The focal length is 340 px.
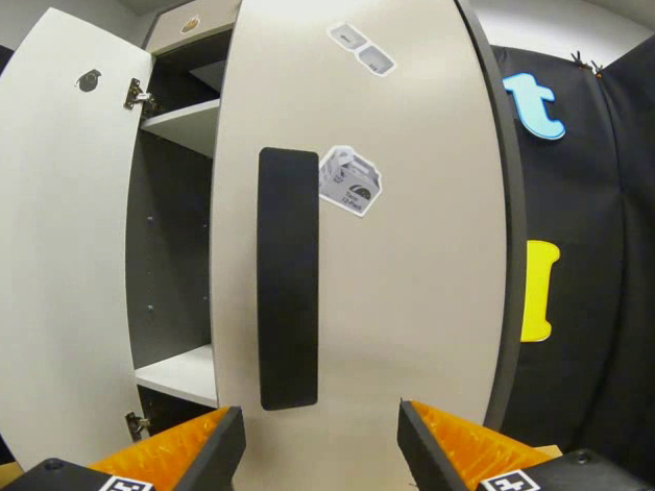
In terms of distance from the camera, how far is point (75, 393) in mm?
302

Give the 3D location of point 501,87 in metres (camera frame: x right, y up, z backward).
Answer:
(0.176, 0.183, -0.267)

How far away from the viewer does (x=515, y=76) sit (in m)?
0.785

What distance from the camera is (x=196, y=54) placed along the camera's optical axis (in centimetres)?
46.0

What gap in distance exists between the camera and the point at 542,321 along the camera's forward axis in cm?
73.9

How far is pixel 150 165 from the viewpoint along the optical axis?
46.6 centimetres

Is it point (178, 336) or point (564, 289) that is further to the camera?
point (564, 289)

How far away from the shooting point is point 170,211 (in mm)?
513

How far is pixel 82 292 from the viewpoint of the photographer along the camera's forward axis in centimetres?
34.3

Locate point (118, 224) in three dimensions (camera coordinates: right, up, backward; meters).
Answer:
(-0.297, 0.037, -0.407)

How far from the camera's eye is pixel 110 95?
365 mm

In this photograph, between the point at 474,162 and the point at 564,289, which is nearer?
the point at 474,162

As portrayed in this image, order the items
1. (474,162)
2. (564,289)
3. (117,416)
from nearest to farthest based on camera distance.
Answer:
(474,162) → (117,416) → (564,289)

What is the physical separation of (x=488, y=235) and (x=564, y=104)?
90.5 centimetres

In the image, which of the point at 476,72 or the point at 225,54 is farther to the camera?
the point at 225,54

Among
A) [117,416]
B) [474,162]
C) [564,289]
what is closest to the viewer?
[474,162]

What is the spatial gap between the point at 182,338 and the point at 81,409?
0.782ft

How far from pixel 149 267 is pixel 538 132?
3.309 ft

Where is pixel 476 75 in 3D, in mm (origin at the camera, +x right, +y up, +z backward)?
(146, 189, -263)

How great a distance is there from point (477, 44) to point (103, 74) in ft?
1.615

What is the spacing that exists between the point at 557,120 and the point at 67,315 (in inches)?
47.55

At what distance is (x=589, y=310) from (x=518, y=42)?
3.358ft

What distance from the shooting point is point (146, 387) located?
426 millimetres
